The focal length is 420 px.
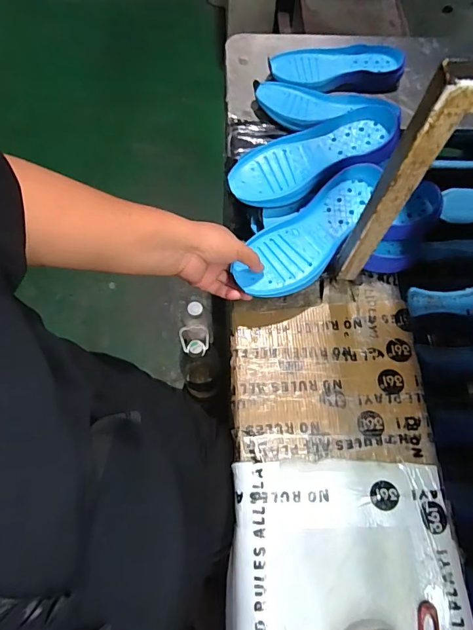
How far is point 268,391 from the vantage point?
1.747 feet

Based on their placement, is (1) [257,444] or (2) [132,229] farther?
(1) [257,444]

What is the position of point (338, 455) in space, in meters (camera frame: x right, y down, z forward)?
(0.123, 0.170, 0.503)

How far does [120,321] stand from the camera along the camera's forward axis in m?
1.280

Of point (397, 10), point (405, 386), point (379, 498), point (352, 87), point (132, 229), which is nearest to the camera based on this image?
point (132, 229)

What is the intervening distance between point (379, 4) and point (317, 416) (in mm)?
1377

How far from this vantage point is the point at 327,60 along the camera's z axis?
76.2 cm

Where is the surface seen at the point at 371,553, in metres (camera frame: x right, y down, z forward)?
(0.150, 0.265, 0.464)

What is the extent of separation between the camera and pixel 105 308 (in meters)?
1.282

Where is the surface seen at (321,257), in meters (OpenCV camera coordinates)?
(0.111, -0.074, 0.541)

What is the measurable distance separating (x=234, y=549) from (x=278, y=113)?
2.089ft

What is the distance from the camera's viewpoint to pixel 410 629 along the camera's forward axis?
0.439 metres

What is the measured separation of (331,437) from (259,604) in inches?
7.69

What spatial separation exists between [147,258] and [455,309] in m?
0.499

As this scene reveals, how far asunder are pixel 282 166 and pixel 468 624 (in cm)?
58.7

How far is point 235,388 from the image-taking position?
53.4cm

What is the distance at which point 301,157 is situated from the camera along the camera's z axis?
0.586 metres

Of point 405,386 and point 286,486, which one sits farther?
point 405,386

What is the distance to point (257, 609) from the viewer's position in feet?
1.428

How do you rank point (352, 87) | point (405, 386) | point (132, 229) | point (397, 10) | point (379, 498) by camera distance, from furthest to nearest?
point (397, 10) → point (352, 87) → point (405, 386) → point (379, 498) → point (132, 229)

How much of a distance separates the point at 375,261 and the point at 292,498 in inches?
13.20

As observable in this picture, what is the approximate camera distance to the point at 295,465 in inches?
19.50

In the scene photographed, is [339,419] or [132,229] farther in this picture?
[339,419]
